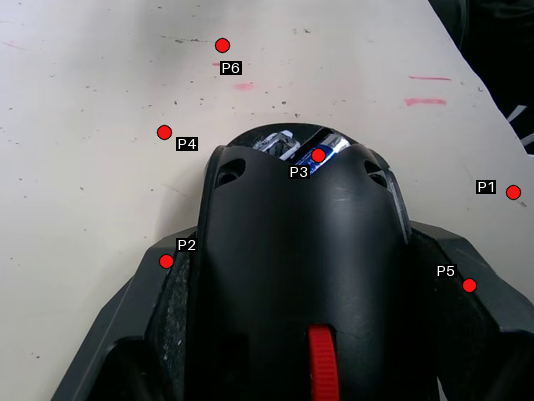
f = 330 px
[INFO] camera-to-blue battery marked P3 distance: 10 centimetres
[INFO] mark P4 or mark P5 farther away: Mark P4
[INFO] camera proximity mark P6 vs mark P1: Mark P1
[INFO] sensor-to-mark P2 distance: 7 centimetres
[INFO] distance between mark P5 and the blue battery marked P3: 5 centimetres
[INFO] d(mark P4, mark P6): 7 centimetres
